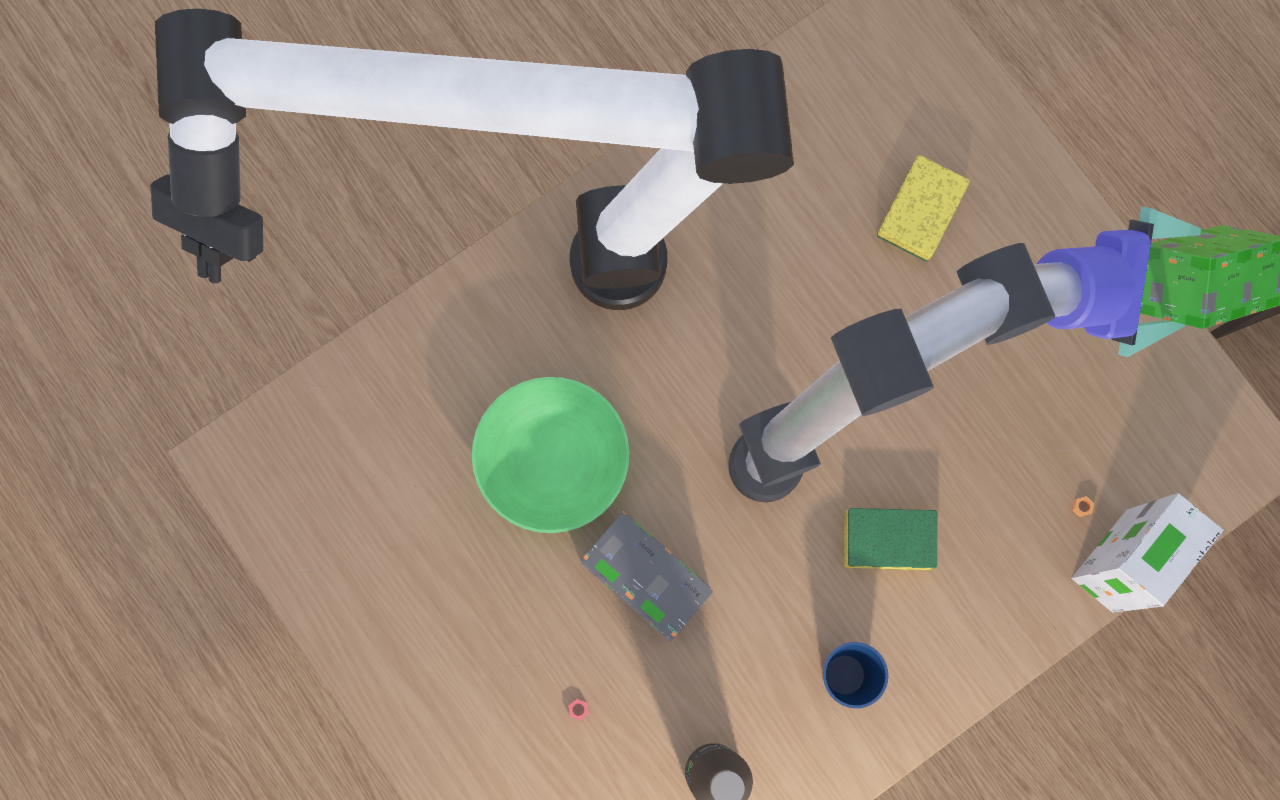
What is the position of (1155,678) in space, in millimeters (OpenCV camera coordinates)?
(827, 447, 2574)

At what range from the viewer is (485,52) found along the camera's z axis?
2739 mm

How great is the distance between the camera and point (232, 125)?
1.544m

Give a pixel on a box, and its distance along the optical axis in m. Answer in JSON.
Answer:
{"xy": [1212, 276], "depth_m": 1.435}

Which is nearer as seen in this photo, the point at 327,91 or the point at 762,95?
the point at 762,95

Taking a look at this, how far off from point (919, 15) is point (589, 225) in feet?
1.590

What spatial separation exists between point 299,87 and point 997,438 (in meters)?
0.817

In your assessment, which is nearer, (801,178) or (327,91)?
(327,91)

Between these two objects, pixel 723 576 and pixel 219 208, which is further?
pixel 723 576

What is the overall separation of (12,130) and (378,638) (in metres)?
1.466

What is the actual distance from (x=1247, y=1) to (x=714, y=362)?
1.551m

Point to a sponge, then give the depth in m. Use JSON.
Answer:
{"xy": [923, 208], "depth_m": 1.748}

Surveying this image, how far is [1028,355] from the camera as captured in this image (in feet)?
5.734

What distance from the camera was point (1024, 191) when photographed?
177.9 cm

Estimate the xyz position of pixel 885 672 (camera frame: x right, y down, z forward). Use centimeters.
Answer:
(24.6, 27.3, 160.6)

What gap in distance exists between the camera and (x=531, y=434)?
5.654ft

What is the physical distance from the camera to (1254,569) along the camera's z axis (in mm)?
2604

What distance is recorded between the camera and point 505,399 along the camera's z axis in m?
1.693

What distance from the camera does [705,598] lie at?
1.628 meters
